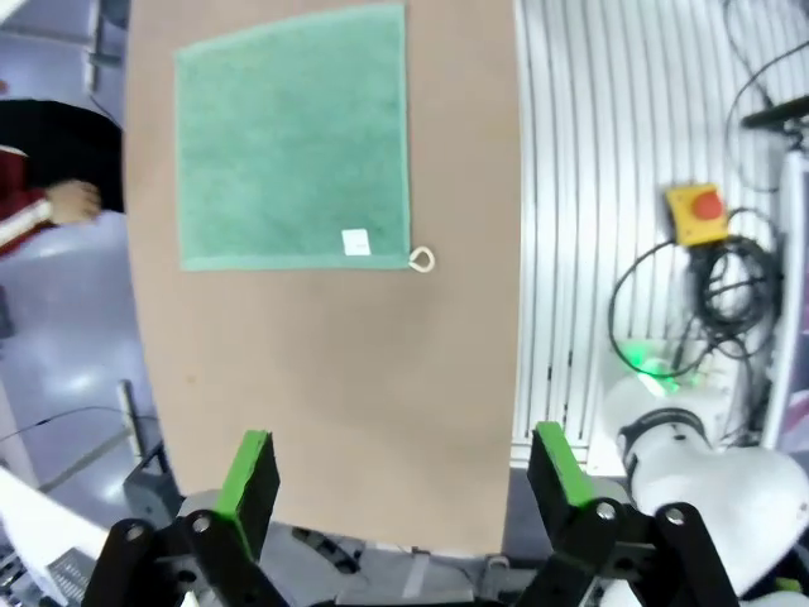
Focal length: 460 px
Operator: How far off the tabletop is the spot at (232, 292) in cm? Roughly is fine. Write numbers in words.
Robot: zero centimetres
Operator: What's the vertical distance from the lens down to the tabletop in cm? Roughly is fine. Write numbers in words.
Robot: fifty-three centimetres
